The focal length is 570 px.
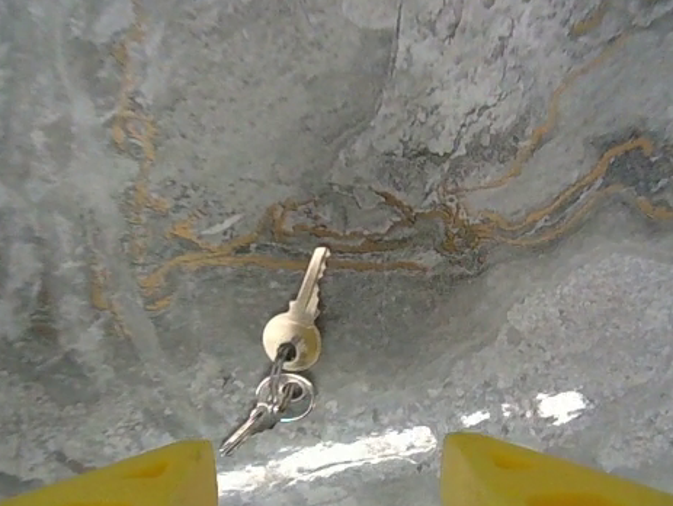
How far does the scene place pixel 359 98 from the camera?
0.393 ft

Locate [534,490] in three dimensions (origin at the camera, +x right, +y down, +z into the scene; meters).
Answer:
(0.025, 0.030, 0.072)

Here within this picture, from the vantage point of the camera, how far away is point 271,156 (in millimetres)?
124

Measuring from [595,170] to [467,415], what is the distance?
6.2cm

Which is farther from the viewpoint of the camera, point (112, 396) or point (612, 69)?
point (112, 396)

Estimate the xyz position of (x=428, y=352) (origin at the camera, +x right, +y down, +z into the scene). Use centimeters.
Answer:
(2.1, 2.3, 13.2)

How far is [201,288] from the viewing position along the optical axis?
0.132 meters

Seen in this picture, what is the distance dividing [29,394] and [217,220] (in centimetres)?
6.8

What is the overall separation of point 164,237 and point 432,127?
0.065 m

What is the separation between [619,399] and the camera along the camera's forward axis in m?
0.131

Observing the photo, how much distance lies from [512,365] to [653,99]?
0.064 m

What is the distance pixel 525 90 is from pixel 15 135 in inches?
4.43

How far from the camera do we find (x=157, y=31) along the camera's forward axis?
0.390ft

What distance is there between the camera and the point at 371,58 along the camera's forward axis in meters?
0.118

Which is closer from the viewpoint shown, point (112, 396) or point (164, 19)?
point (164, 19)

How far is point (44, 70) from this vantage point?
12.2 centimetres

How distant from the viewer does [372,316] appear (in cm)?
13.1

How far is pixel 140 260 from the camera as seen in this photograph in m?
0.132

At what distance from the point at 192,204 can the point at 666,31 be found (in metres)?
0.104

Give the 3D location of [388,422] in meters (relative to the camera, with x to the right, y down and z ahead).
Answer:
(0.012, 0.041, 0.137)
